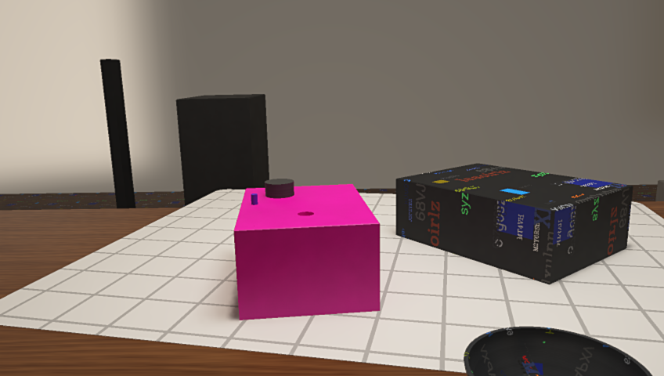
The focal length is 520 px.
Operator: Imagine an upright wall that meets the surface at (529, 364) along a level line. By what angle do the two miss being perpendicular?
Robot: ~55°
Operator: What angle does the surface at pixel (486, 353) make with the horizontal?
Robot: ~64°
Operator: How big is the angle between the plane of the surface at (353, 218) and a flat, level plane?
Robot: ~0°
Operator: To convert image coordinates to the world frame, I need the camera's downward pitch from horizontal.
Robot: ~12°
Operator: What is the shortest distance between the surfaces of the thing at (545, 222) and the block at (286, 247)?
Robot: ~6 centimeters
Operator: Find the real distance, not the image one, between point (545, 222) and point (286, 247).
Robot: ~21 centimeters
